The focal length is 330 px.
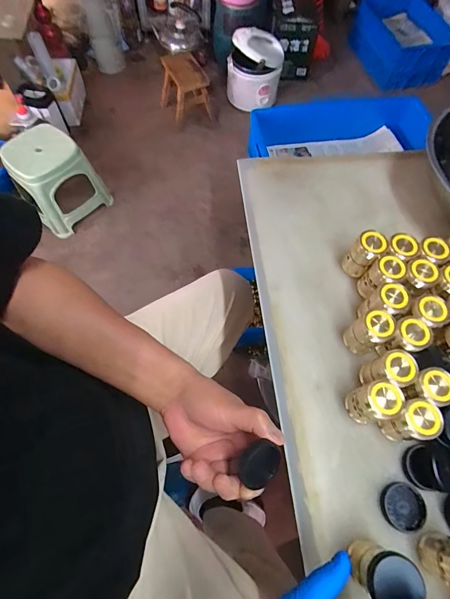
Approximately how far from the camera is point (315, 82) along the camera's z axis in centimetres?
191.0

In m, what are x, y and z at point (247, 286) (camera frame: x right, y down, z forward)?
(0.044, -0.025, 0.643)

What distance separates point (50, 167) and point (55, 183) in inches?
2.25

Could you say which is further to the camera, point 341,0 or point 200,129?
point 341,0

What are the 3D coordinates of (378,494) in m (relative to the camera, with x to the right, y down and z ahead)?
(0.163, 0.208, 0.349)

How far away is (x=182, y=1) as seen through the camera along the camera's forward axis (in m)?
1.717

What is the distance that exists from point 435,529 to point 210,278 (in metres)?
0.491

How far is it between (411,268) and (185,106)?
1.615m

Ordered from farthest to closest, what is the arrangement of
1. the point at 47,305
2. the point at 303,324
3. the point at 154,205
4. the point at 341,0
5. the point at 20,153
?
1. the point at 341,0
2. the point at 154,205
3. the point at 20,153
4. the point at 303,324
5. the point at 47,305

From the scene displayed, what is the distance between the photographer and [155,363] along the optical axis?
1.165 feet

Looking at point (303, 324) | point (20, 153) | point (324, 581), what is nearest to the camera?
point (324, 581)

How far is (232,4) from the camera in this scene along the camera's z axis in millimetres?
1659

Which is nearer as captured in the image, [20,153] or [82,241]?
[20,153]

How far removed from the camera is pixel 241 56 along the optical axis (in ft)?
5.104

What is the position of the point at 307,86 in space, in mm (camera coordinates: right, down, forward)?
(487, -1262, 1934)

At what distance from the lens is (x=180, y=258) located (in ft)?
4.617

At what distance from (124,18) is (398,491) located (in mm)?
2526

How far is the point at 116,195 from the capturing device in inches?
62.42

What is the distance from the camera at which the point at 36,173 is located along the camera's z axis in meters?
1.163

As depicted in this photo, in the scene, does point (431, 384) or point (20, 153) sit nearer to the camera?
point (431, 384)

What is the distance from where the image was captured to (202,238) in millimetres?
1416

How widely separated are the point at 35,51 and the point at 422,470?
214.8 centimetres

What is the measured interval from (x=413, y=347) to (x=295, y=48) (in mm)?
1880
